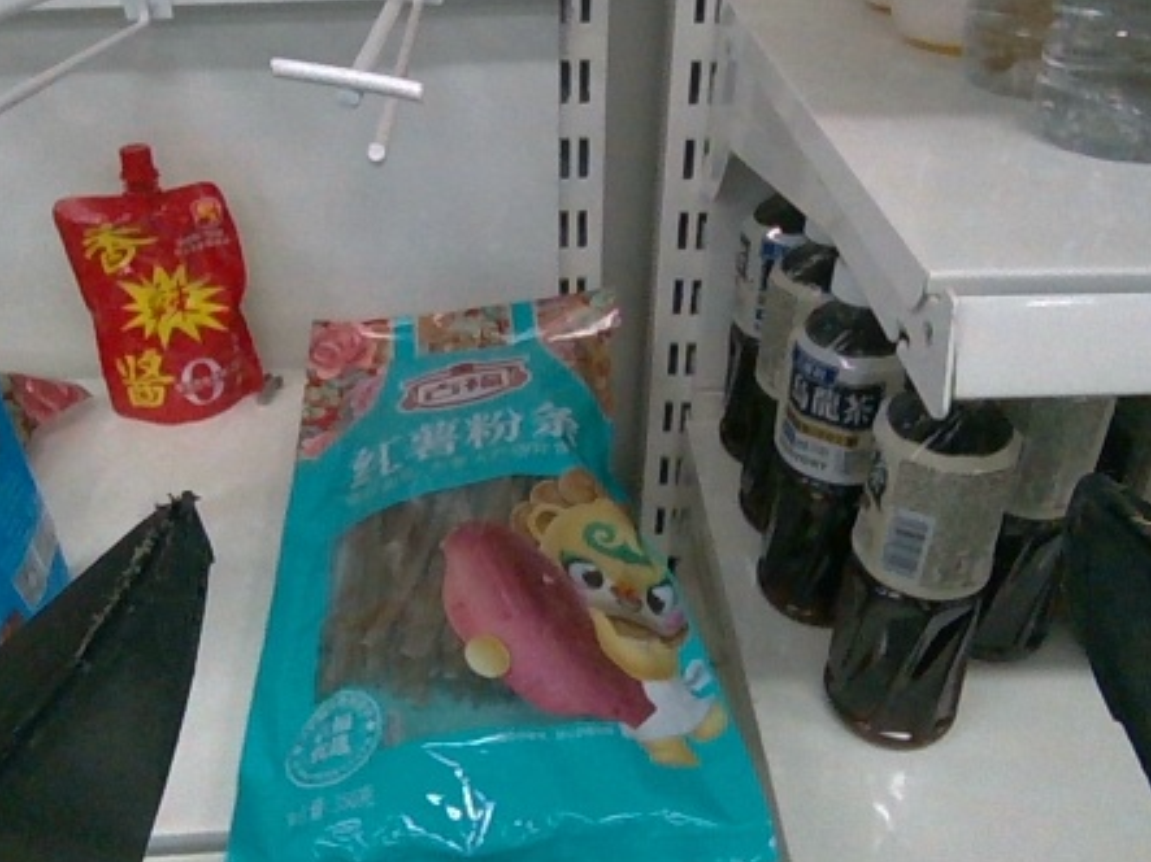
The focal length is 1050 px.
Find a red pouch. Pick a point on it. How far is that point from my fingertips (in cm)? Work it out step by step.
Where the fingertips would meet: at (624, 543), depth ≈ 10.0 cm
Red pouch: at (157, 258), depth ≈ 60.5 cm
Forward = object depth - fingertip depth = 60.5 - 10.0 = 50.5 cm
Right of the fingertips ≈ -22.6 cm
Down from the fingertips ≈ -5.1 cm
Total distance = sqrt(forward^2 + right^2 + down^2) = sqrt(50.5^2 + (-22.6)^2 + (-5.1)^2) = 55.6 cm
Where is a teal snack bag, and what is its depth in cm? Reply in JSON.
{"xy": [487, 699], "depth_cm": 41.1}
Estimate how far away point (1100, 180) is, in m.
0.353
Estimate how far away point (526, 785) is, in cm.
38.4
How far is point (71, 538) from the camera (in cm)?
55.9
